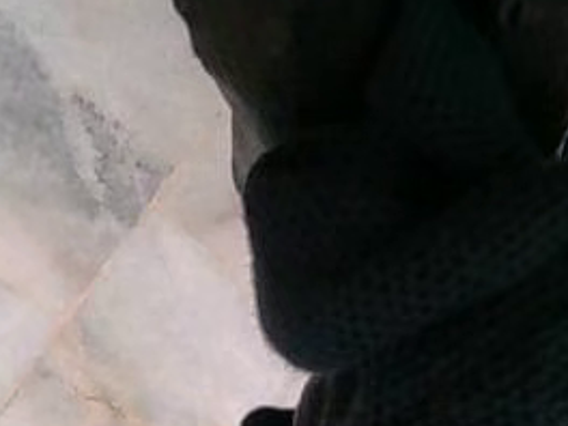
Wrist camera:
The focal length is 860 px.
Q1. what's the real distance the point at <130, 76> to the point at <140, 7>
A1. 60 millimeters

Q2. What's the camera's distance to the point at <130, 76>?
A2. 785 millimeters

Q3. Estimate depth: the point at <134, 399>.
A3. 901 millimeters

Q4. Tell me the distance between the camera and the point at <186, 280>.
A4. 854 millimeters

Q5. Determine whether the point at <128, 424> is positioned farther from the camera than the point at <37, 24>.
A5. yes

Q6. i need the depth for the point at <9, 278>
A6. 854 millimeters

